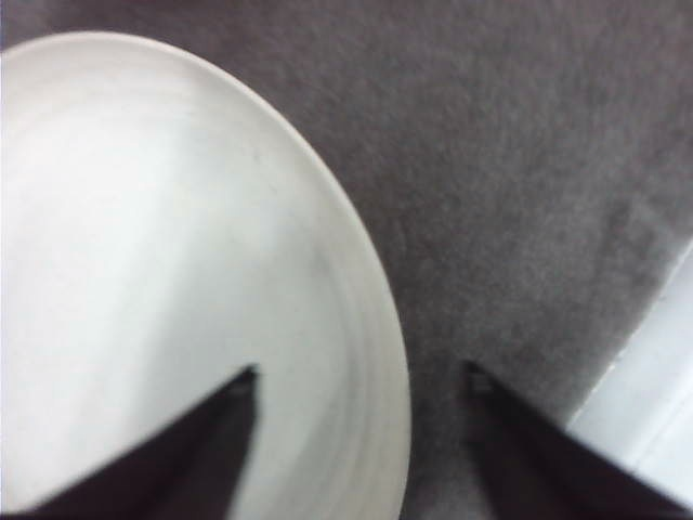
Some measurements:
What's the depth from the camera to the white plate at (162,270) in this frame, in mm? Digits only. 166
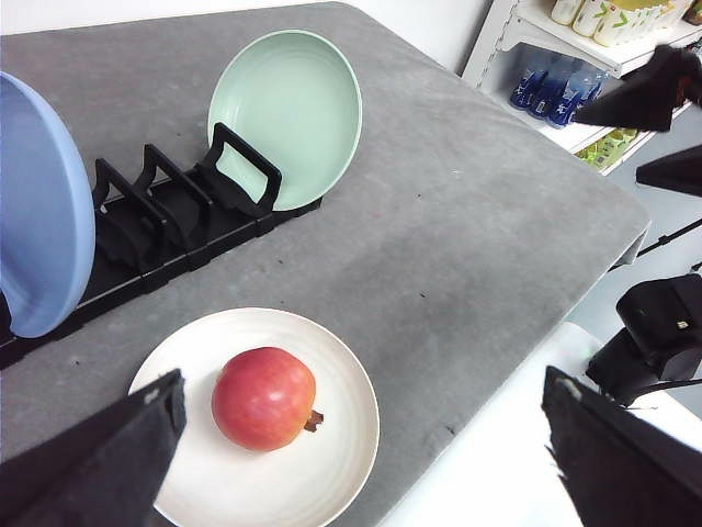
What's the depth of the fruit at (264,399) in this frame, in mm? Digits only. 377
